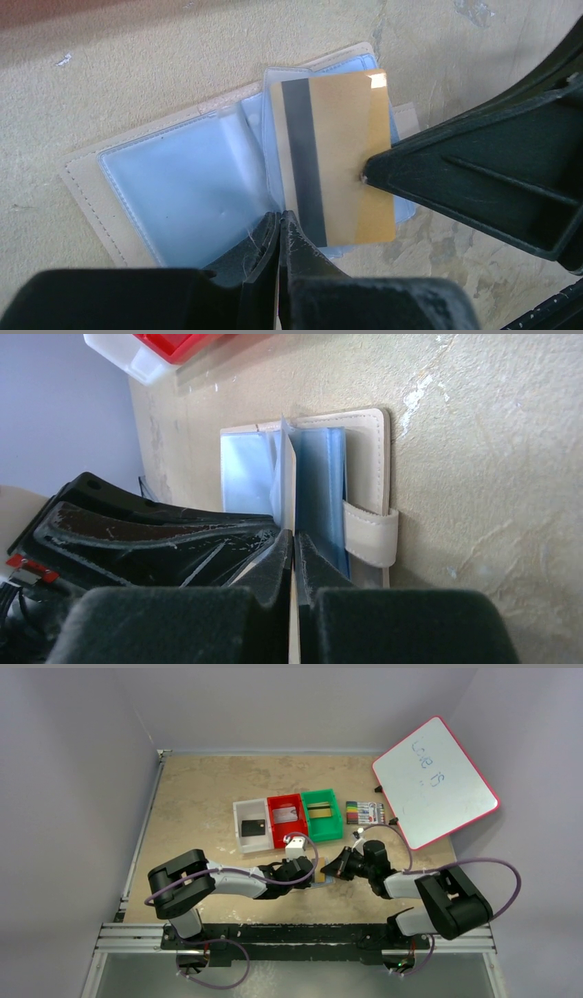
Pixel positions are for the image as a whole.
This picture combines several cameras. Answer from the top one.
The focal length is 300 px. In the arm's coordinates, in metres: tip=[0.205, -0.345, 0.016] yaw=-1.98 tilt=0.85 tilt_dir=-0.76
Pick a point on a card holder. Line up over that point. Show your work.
Card holder: at (172, 186)
Going straight down, the gripper lands at: (276, 215)
Error right in the picture: about -0.050 m
Error up in the picture: about 0.017 m
Picture right, in the arm's axes = (cos(yaw), sin(yaw)) = (cos(-1.98), sin(-1.98)) = (-0.398, -0.917)
Picture up, in the arm's axes = (-sin(yaw), cos(yaw)) = (0.917, -0.398)
Move = error right * picture right + error up * picture up = -0.050 * (-0.398, -0.917) + 0.017 * (0.917, -0.398) = (0.035, 0.039) m
New position = tip + move = (0.205, -0.345) + (0.035, 0.039) = (0.240, -0.306) m
Distance to move = sqrt(0.035^2 + 0.039^2) = 0.052 m
Lined up to begin with (within 0.02 m)? 0.052 >= 0.02, so no
